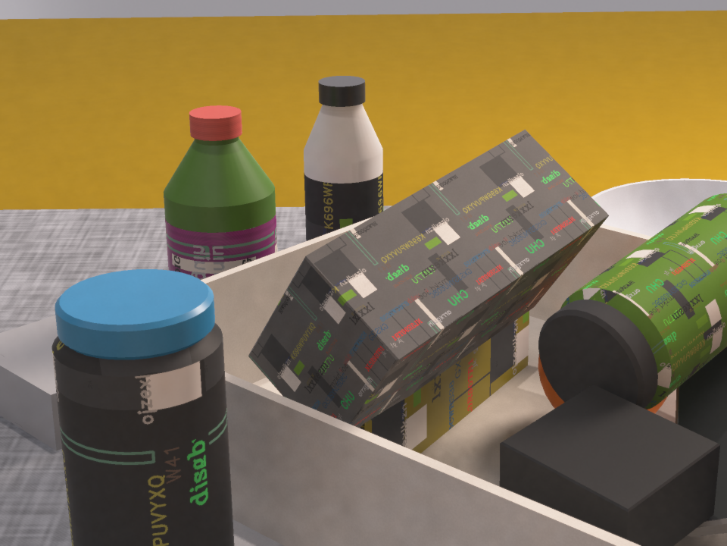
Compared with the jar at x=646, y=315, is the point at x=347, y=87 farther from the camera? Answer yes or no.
yes

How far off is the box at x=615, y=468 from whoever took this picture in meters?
0.601

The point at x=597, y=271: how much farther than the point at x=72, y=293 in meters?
0.287

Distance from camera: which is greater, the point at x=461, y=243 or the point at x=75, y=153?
point at x=75, y=153

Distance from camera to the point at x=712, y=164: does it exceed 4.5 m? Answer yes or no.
no

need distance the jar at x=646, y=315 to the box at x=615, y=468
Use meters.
0.084

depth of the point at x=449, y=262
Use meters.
0.670

